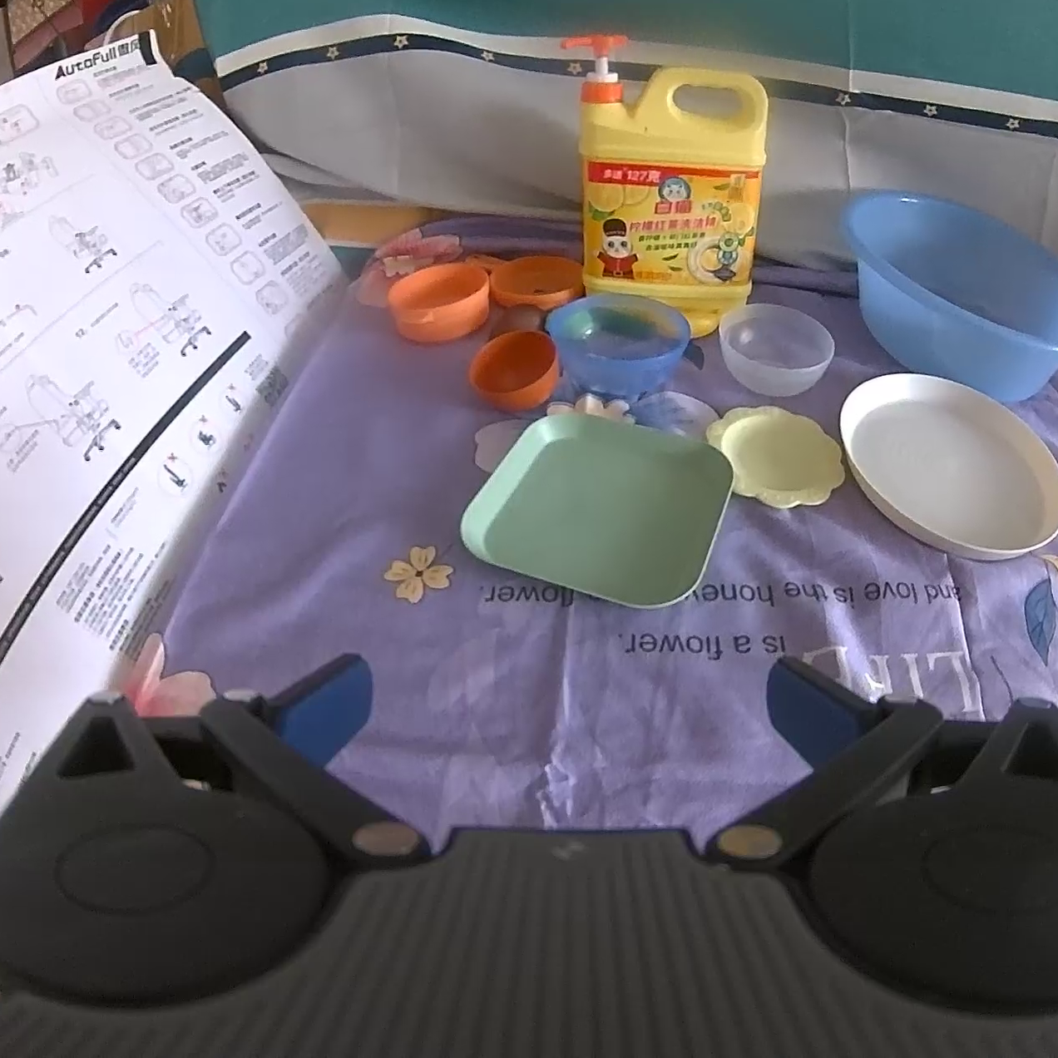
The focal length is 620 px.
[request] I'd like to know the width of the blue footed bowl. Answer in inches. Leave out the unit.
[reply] 3.7
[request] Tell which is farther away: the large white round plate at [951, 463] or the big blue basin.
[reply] big blue basin
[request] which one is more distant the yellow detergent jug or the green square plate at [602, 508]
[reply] yellow detergent jug
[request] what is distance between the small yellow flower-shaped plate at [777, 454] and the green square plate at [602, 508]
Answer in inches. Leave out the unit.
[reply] 5.2
